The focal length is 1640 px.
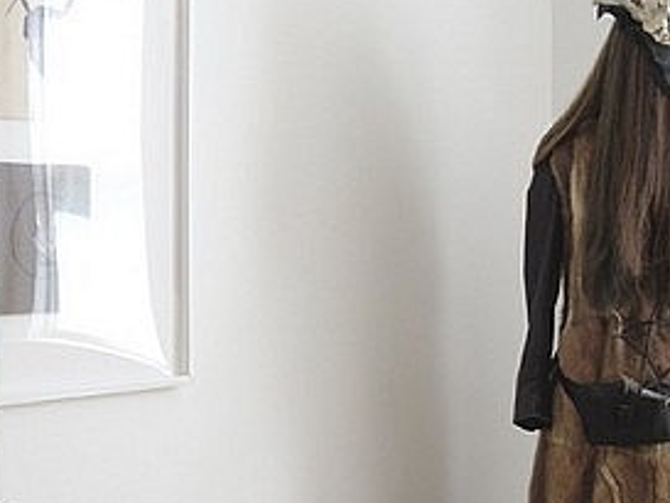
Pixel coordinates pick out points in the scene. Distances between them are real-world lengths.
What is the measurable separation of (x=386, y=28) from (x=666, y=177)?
75cm

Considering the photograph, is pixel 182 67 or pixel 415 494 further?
pixel 415 494

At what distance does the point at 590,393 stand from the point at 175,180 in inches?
35.2

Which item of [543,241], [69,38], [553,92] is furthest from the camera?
[553,92]

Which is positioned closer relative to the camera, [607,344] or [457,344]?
[607,344]

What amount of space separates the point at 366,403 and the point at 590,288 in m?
0.59

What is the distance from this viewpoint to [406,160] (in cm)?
356

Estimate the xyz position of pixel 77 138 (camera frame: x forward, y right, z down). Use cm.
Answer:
(276, -43, -19)

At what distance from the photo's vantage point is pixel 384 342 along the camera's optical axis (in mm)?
3492

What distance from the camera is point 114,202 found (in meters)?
2.83

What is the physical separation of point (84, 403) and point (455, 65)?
1336 mm

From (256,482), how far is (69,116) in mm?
846

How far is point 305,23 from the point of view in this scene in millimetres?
3283

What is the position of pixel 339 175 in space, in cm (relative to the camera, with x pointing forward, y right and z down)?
(337, 1, -16)

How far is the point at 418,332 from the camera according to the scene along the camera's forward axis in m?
3.59

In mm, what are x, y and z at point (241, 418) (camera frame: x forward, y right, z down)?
(3132, -178, 319)

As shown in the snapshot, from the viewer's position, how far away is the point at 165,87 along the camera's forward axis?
115 inches

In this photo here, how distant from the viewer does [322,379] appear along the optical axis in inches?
131

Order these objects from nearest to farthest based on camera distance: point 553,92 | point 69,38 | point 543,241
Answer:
point 69,38 < point 543,241 < point 553,92

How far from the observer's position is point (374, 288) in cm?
347

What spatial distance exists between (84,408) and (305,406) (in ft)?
2.06

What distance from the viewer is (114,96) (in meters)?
2.83

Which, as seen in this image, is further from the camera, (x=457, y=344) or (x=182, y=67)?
(x=457, y=344)
